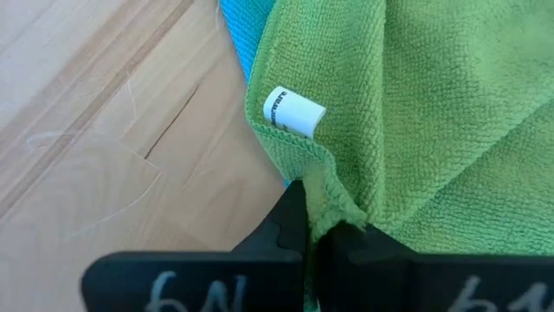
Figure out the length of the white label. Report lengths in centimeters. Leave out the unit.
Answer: 2.2
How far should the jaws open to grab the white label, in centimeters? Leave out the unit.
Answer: 1.5
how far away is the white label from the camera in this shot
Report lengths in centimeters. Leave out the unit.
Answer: 11.0
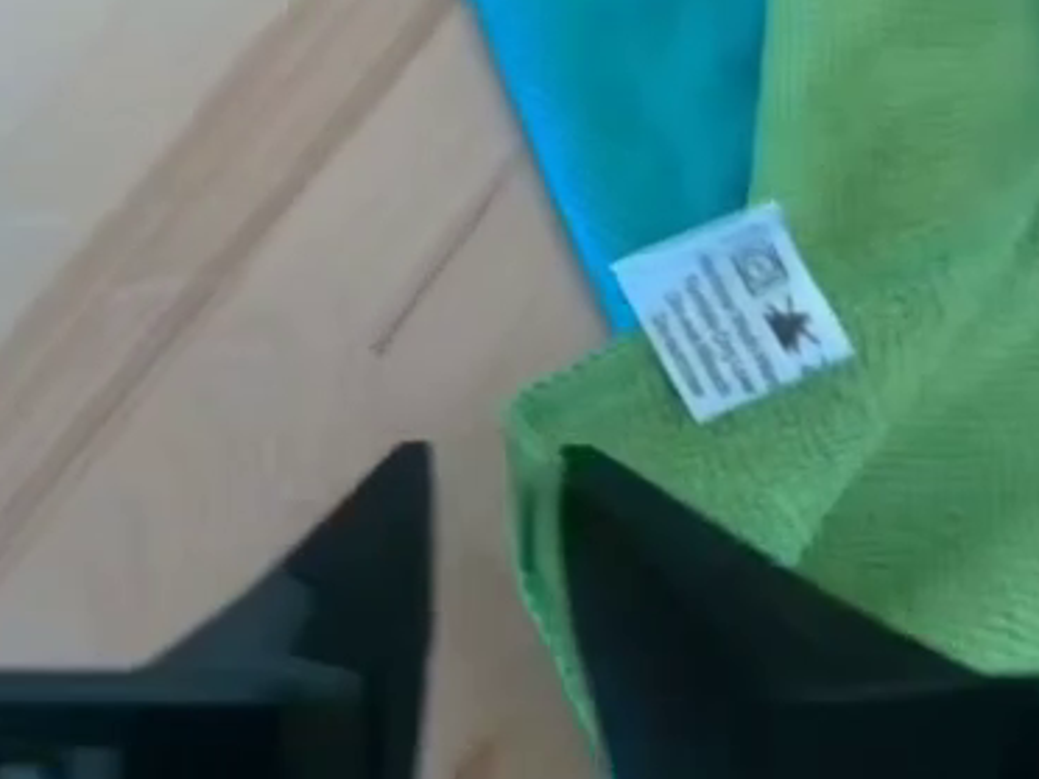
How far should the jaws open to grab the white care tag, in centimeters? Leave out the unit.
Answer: 2.5
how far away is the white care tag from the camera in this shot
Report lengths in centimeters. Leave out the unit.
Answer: 13.7
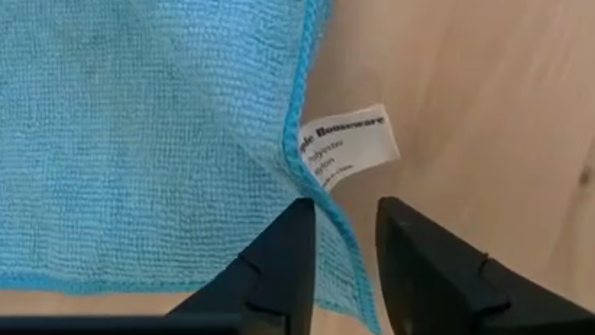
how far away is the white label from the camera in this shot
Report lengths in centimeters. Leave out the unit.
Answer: 13.5
